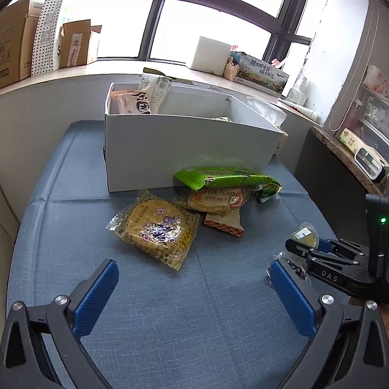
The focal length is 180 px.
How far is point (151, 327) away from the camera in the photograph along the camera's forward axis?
0.142 metres

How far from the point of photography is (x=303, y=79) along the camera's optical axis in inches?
25.16

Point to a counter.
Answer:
[378, 186]

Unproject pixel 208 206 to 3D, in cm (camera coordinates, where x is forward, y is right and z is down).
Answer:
(23.6, 1.9, 1.5)

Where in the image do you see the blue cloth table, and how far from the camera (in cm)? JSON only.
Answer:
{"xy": [169, 299], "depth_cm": 16.8}

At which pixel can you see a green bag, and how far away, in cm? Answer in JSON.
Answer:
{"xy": [225, 176], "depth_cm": 22.6}

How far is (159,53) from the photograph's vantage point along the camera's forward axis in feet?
2.501

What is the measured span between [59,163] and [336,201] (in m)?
1.436

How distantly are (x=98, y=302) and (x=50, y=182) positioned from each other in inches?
10.06

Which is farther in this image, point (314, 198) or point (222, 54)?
point (314, 198)

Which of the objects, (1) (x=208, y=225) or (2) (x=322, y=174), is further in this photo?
(2) (x=322, y=174)

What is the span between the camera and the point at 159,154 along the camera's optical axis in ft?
0.781

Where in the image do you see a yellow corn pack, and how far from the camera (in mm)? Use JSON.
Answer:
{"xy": [156, 230], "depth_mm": 208}

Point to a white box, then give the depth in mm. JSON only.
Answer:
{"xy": [187, 149], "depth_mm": 250}

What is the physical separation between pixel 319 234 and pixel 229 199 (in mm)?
231

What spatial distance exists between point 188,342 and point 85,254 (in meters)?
0.149

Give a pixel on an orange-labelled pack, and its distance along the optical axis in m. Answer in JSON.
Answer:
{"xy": [217, 201], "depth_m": 0.236}

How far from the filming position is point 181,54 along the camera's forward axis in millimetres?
794

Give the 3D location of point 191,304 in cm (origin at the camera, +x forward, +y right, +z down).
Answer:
(17.0, -0.3, 11.6)

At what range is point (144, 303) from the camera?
0.159m

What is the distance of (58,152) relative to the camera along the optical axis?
29.3 cm

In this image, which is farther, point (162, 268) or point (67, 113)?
point (67, 113)

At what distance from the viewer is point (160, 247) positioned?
0.634 ft
